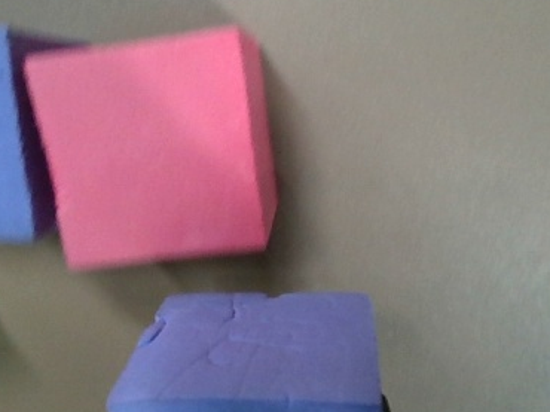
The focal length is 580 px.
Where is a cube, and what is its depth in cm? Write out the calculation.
Pixel: (152, 125)
Edge pixels: (139, 42), (170, 259)
Size in pixels = sqrt((170 - 139)^2 + (259 - 42)^2) = 219 px
Actual size: about 6.0 cm
Distance from the camera = focal length * actual size / size in pixels = 580 * 6.0 / 219 = 15.9 cm
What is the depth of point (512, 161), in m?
0.215
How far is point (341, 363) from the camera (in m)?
0.130
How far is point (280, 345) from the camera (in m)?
0.136
